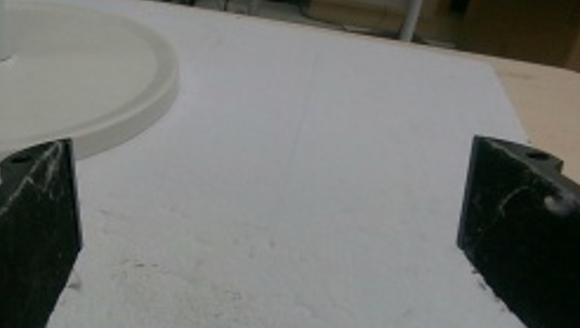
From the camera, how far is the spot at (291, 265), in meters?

0.186 m

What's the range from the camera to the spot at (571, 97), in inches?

16.5 in

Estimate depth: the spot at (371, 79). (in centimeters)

34.3 cm

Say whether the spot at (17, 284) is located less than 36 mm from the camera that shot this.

No

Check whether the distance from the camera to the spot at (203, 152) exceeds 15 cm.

Yes

